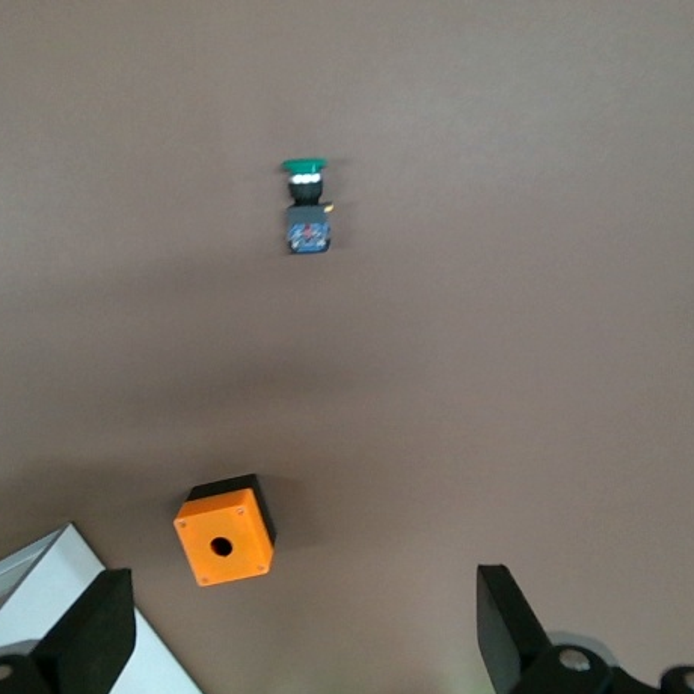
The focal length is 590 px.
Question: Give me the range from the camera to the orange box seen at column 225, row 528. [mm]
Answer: About 552mm

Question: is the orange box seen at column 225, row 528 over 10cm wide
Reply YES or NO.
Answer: NO

